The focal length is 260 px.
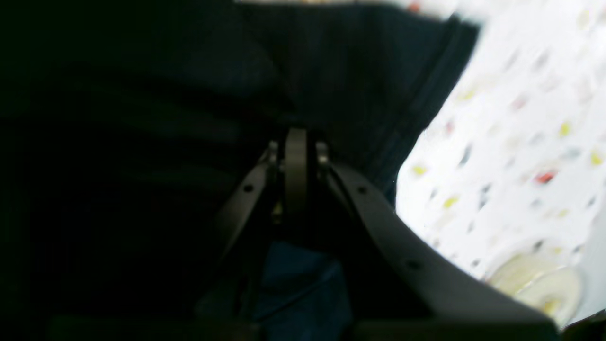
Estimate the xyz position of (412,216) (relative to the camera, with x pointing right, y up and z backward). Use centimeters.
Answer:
(7.0, -2.9, -16.6)

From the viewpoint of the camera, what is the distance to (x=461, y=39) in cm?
13.2

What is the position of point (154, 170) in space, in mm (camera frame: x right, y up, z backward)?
(-70, 0, -121)

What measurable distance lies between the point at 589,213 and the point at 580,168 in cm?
4.3

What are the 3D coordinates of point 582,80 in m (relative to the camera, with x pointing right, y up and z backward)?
(0.172, 0.056, -0.157)

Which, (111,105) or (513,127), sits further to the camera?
(513,127)

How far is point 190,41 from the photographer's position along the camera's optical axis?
0.355 ft

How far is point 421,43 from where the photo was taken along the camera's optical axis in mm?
122

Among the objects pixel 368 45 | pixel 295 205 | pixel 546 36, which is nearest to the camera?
pixel 295 205

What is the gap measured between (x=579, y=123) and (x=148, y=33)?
252mm

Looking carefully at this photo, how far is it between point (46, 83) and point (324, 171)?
11.9cm

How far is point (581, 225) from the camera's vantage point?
0.631 ft

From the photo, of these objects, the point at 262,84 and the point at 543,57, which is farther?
the point at 543,57

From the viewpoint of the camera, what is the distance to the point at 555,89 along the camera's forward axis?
0.156m

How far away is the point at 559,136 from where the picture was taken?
0.544ft

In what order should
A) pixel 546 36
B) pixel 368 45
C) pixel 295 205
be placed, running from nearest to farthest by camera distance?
pixel 295 205, pixel 368 45, pixel 546 36

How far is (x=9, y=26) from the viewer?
0.096 metres

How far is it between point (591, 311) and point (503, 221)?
0.157 m

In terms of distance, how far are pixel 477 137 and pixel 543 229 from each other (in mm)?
99

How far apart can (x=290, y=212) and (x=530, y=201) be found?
0.597 feet

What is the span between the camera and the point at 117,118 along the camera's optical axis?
0.370 ft

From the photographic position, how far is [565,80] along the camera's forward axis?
0.155 metres

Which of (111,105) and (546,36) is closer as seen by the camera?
(111,105)
